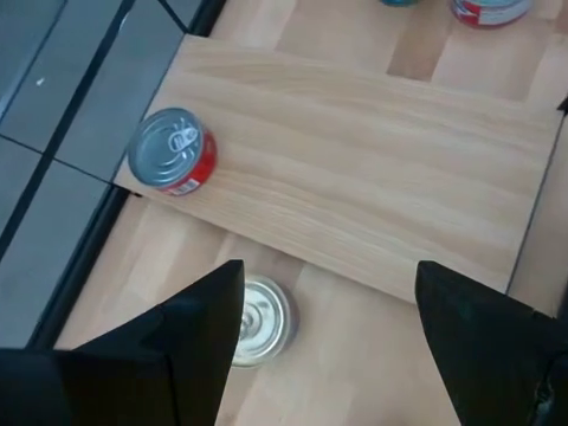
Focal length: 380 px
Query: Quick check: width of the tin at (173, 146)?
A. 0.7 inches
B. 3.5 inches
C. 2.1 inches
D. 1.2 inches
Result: B.
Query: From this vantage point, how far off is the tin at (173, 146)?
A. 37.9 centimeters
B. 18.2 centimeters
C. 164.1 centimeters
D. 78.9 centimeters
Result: A.
